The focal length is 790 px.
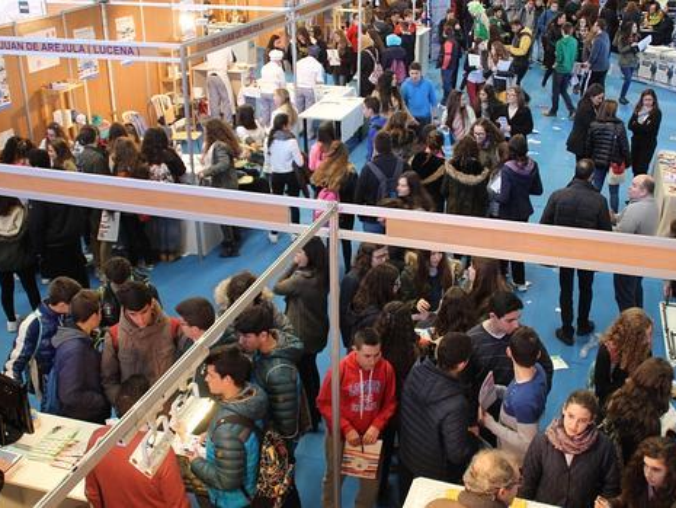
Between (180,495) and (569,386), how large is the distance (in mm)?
3076

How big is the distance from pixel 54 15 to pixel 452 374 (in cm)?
783

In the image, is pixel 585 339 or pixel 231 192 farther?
pixel 585 339

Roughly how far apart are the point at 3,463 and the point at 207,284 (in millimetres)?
3485

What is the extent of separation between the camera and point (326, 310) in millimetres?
4461

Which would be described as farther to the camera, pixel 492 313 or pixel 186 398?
pixel 492 313

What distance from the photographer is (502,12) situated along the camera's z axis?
1440 cm

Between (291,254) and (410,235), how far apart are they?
0.58 meters

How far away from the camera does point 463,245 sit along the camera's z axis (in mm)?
3272

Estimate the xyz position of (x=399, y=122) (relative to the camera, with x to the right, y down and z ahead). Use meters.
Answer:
(0.54, -1.16, 6.97)

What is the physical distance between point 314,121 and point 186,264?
11.7 feet

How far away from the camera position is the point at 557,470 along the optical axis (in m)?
3.07

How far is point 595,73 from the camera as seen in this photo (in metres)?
11.6

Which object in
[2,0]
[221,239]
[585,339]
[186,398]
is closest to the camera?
[186,398]

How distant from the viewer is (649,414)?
3.25 metres

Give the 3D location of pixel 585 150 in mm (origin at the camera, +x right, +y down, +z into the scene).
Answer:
(2419, -1011, 7585)

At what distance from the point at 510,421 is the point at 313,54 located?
9.43 meters

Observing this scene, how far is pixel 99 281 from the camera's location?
701 centimetres

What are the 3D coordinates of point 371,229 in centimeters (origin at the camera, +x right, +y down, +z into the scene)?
(26, -19, 614)

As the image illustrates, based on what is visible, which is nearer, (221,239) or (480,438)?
(480,438)

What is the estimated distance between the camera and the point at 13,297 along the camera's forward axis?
250 inches

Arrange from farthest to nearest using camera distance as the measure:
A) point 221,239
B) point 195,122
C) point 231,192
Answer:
point 195,122, point 221,239, point 231,192

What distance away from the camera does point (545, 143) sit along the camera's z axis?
34.5 feet
